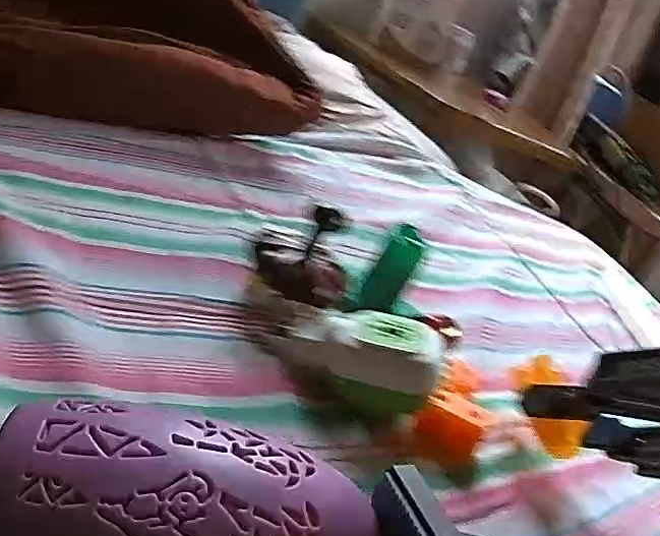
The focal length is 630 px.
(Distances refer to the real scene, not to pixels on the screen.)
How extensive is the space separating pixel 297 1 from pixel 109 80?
736mm

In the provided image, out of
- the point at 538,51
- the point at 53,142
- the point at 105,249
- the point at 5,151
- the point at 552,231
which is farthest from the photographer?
the point at 538,51

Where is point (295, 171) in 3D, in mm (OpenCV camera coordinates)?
(-29, -85, 552)

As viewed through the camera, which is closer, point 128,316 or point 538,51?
point 128,316

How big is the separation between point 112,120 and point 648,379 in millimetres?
418

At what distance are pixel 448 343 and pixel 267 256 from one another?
13.4 centimetres

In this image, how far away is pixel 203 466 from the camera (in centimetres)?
9.7

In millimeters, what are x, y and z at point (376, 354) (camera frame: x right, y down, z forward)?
(23, 40, 294)

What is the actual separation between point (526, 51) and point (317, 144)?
1245 millimetres

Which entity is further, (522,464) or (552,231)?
(552,231)

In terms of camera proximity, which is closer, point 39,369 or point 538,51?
point 39,369

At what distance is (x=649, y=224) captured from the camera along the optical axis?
178.3cm

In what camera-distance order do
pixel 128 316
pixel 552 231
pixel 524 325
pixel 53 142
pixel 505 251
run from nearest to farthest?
1. pixel 128 316
2. pixel 53 142
3. pixel 524 325
4. pixel 505 251
5. pixel 552 231

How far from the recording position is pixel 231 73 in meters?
0.506

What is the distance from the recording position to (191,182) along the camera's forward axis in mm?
448

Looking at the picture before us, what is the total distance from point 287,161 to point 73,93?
20.2cm

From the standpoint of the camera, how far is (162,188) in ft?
1.375

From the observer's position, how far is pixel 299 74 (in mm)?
562

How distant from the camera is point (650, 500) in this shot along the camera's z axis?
0.373 metres

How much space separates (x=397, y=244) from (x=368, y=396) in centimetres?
11.9

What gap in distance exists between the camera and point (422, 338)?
0.310 metres

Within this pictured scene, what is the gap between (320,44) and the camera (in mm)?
1353

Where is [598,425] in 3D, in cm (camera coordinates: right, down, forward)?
(16.0, 8.6, 33.2)
